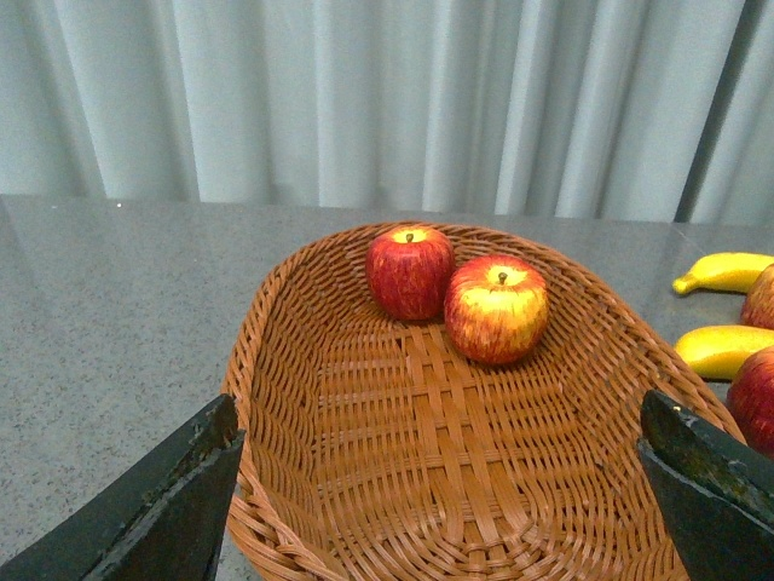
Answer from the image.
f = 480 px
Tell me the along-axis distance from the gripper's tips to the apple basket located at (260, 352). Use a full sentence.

To be level with the apple basket located at (260, 352), the gripper must still advance 14 centimetres.

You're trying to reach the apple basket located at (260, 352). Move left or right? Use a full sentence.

In this image, the apple basket located at (260, 352) sits on the gripper's left.

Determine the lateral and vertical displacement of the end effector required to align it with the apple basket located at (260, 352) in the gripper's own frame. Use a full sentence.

Aligning the claw with the apple basket located at (260, 352) in the gripper's frame takes 8 centimetres left and 9 centimetres down.

